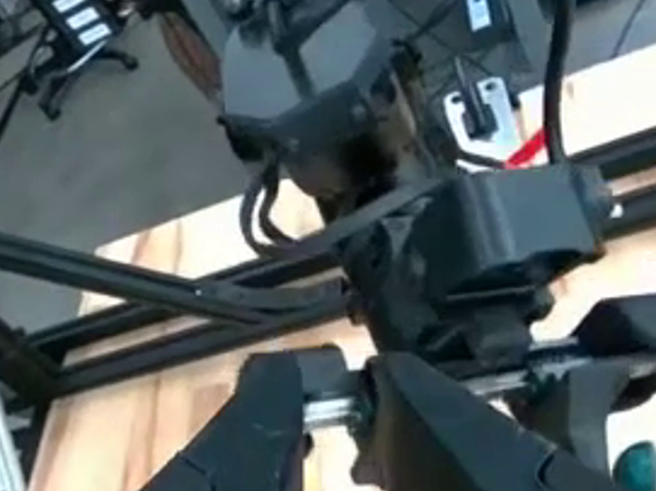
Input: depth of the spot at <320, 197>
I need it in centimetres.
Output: 32.4
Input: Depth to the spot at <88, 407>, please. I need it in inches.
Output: 25.8
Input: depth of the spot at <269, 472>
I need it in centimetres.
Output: 7.1
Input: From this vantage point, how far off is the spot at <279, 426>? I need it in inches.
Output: 3.2
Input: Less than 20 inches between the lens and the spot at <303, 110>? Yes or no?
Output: yes
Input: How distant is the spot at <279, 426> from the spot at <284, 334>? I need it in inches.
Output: 20.8
